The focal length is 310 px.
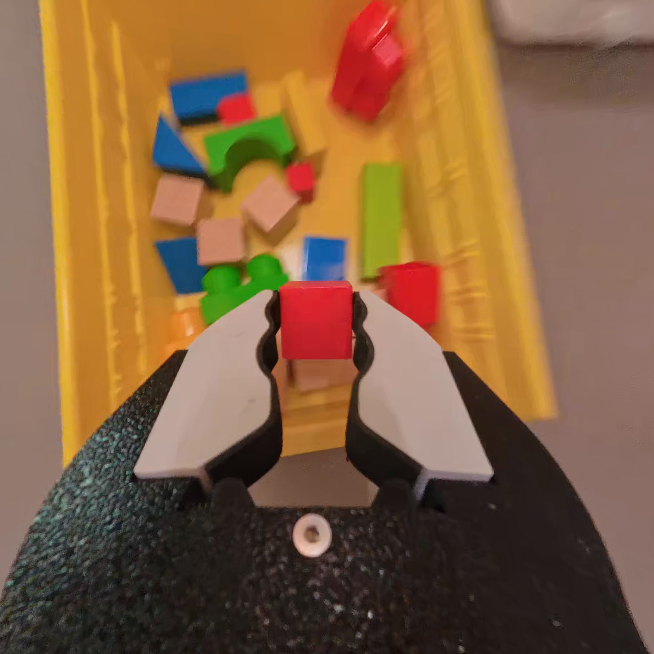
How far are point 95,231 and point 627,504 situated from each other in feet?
1.344

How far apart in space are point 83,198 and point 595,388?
14.60 inches

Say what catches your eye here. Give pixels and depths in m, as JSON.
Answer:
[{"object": "yellow box", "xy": [74, 230], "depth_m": 0.144}, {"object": "red block", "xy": [315, 317], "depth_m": 0.132}]

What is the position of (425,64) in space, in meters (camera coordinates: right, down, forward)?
(0.061, -0.164, 0.194)

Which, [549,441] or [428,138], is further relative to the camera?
[549,441]

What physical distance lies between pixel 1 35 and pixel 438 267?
38.8cm

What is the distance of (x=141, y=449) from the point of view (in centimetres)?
6.4

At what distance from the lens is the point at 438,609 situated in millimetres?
43

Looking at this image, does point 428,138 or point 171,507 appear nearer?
point 171,507

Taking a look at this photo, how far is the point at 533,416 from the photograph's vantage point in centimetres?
15.6

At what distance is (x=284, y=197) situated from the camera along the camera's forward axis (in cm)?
21.4

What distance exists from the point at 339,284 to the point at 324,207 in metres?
0.138

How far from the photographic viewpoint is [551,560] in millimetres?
52

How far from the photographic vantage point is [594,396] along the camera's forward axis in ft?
0.852

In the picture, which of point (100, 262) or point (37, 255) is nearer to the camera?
point (100, 262)

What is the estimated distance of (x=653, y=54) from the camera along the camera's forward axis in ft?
0.938

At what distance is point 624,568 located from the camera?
0.250m

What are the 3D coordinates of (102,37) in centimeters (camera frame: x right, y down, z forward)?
(-13.6, -17.6, 18.0)
